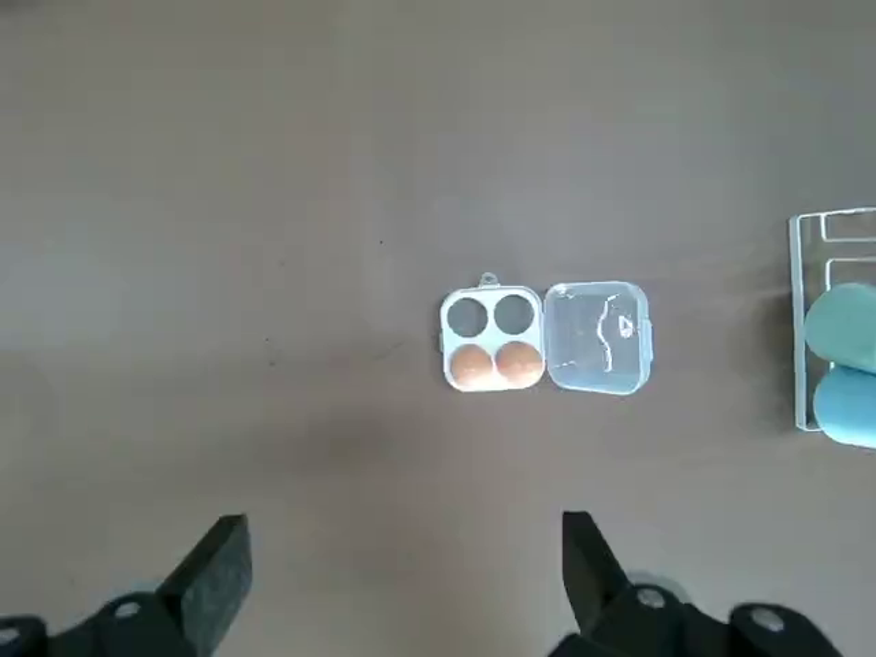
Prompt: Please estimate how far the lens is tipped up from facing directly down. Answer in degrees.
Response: 5°.

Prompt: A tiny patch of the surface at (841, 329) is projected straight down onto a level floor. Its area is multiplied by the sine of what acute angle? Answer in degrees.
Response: 3°.

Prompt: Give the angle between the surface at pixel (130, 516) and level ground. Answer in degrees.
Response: 0°.

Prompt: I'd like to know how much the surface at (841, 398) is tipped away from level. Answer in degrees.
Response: 78°.

